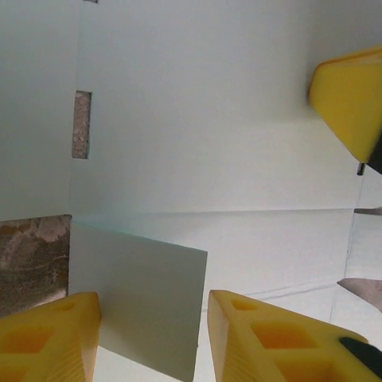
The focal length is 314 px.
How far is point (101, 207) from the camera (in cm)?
10.3
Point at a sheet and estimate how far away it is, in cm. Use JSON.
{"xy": [208, 119], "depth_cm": 11.5}
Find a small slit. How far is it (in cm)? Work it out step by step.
Pixel: (81, 124)
Endpoints: (79, 159), (83, 92)
Apparent size = √((83 − 79)² + (159 − 92)²) = 67 px
Real size ≈ 2.0 cm
Distance from the camera = focal length × real size / apparent size = 314 × 2.0 / 67 = 9.4 cm
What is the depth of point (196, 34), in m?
0.106
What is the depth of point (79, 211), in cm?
10.0
